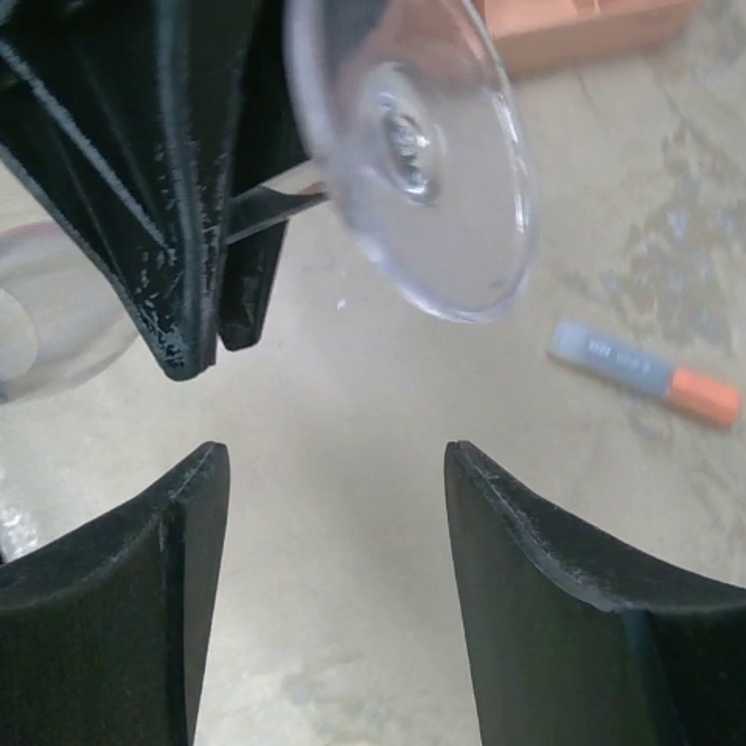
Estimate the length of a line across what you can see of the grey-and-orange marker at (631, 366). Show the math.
Real span ≈ 11.5 cm
Endpoints: (555, 334), (738, 411)
Span in pixels = √((738 - 555)² + (411 - 334)²) = 199 px
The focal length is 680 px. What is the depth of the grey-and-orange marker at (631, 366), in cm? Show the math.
Depth = focal length · real span / span in pixels = 680 · 11.5 / 199 = 39.3 cm
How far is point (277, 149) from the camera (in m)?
0.140
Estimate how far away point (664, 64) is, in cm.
49.3
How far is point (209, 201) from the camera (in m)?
0.128
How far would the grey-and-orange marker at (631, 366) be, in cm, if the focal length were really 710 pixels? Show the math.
Depth = focal length · real span / span in pixels = 710 · 11.5 / 199 = 41.0 cm
